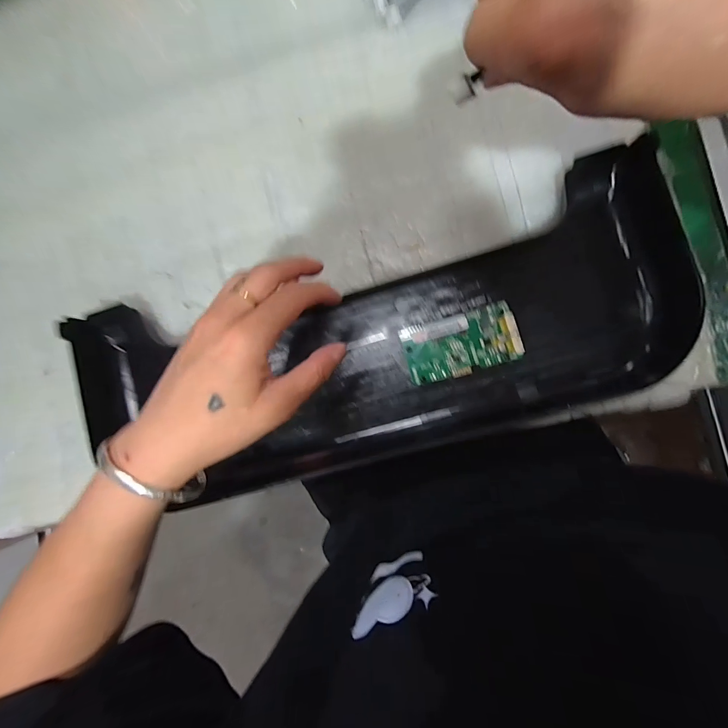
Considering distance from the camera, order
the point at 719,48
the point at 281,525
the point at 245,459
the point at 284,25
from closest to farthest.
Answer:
1. the point at 719,48
2. the point at 245,459
3. the point at 284,25
4. the point at 281,525

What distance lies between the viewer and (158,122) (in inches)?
13.79

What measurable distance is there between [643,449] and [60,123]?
121.7cm

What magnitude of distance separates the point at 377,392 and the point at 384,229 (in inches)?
5.86

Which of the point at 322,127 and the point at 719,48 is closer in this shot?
the point at 719,48

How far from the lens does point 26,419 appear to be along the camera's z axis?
0.359m

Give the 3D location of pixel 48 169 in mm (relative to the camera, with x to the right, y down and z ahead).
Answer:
(-319, -197, 350)

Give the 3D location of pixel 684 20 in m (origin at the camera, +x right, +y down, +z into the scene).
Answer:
(0.091, -0.098, 0.098)

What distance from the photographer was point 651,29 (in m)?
0.102

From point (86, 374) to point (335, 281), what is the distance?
231mm

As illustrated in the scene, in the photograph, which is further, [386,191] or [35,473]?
[35,473]

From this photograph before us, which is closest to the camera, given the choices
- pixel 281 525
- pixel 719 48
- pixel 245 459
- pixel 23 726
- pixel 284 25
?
pixel 719 48

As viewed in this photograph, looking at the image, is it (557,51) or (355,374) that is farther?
(355,374)

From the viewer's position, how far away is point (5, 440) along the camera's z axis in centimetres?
36.8

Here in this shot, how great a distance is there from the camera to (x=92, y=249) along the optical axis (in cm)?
34.8

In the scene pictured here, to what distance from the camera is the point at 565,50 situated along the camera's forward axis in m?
0.113

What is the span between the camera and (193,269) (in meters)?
0.333

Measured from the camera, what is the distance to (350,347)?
30.8 cm

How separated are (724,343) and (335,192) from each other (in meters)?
0.360

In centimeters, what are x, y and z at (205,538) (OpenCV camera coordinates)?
(-46.2, 50.7, 100.6)

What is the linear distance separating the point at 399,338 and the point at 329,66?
0.894ft

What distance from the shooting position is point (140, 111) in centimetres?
35.9

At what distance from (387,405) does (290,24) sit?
38.4 cm
